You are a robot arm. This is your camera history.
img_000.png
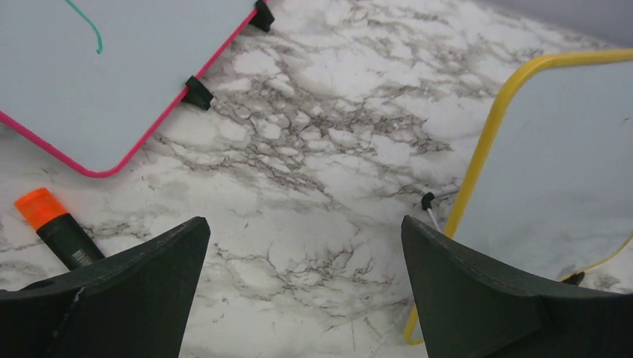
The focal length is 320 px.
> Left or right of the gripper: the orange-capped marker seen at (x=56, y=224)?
left
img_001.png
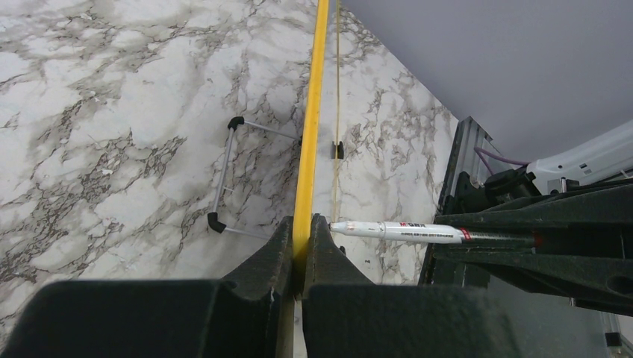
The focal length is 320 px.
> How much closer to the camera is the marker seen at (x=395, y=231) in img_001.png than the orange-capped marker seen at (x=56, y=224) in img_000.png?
105 millimeters
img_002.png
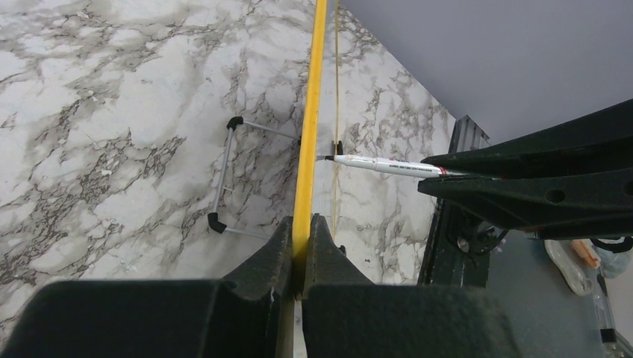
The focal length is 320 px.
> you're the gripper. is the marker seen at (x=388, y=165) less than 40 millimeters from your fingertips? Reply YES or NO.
NO
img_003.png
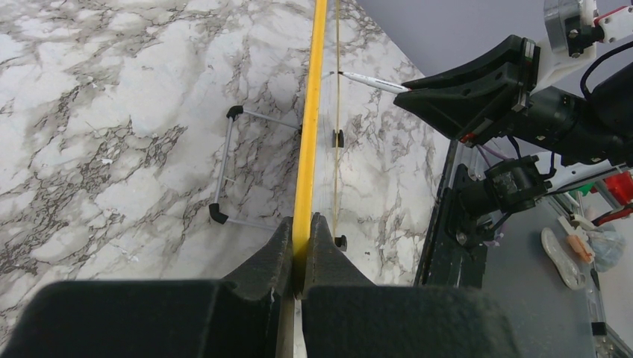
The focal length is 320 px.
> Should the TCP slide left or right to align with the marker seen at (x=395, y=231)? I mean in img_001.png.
right
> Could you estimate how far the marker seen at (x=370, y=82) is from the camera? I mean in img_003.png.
363 millimeters
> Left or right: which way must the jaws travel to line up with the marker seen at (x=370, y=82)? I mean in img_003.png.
right
